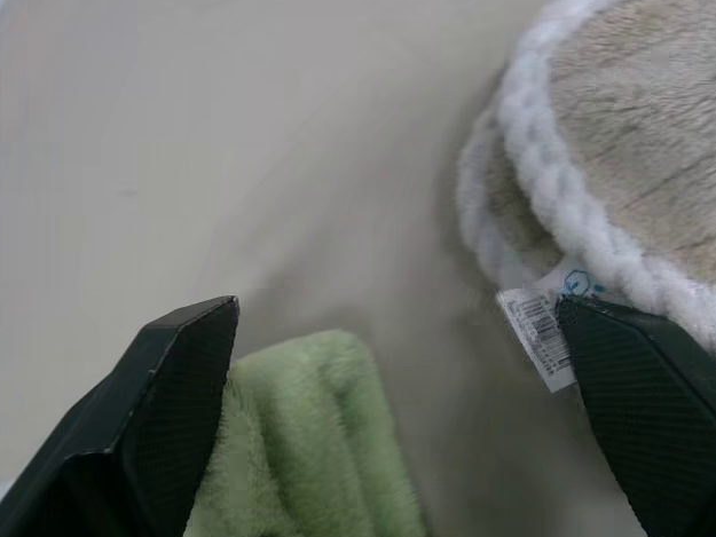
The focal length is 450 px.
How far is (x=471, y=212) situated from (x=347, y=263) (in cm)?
4.0

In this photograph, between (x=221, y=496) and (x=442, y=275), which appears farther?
(x=442, y=275)

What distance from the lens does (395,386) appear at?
119 millimetres

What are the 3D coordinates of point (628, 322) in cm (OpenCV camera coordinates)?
(4.5, 0.9, 7.4)

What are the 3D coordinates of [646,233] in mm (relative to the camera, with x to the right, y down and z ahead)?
(60, -7, 93)

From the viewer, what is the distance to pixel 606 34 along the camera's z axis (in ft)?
0.35

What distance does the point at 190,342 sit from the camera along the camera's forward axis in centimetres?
7.5

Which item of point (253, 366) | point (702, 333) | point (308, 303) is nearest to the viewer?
point (702, 333)

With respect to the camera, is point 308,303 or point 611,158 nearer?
point 611,158

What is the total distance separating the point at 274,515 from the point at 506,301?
69mm

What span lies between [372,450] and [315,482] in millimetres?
19

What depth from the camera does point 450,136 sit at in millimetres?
130

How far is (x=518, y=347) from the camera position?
106mm

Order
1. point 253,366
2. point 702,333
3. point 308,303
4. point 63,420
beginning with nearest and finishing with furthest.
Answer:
1. point 63,420
2. point 702,333
3. point 253,366
4. point 308,303

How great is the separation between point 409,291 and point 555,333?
0.130 ft

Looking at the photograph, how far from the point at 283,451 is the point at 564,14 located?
0.13 m

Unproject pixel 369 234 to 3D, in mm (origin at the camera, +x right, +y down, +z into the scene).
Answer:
(3, -10, 137)

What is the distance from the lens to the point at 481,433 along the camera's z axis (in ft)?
0.35

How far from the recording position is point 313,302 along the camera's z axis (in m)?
0.14

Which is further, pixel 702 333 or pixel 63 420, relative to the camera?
pixel 702 333

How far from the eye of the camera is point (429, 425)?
11.3 centimetres

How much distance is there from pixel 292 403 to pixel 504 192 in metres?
0.07

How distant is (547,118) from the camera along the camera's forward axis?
0.11 m
